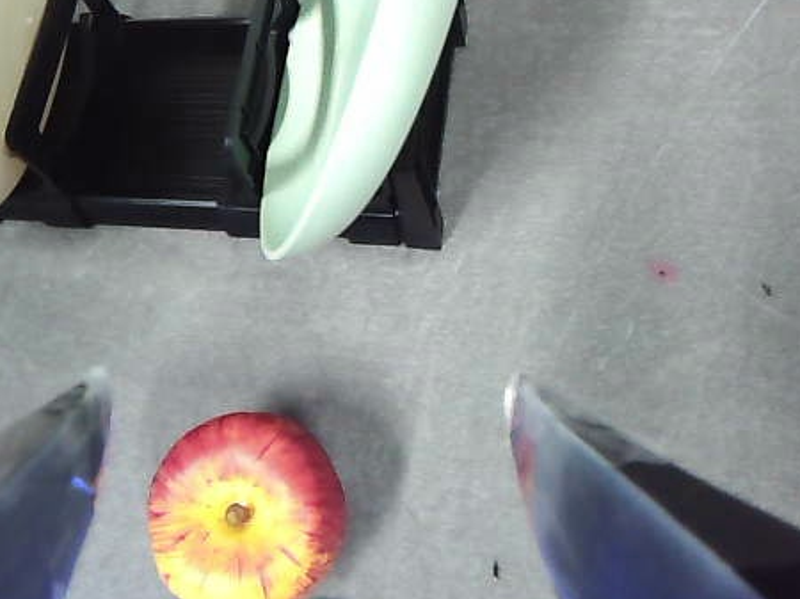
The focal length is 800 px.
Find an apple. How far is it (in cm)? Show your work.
Pixel: (246, 495)
Opposite edges: (150, 516), (345, 516)
Size in the image = 345 - 150 = 195 px
True size ≈ 7.0 cm
Distance from the camera = focal length * true size / size in the image = 800 * 7.0 / 195 = 28.7 cm
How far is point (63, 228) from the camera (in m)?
0.41
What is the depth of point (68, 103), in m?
0.41
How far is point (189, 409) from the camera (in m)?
0.36
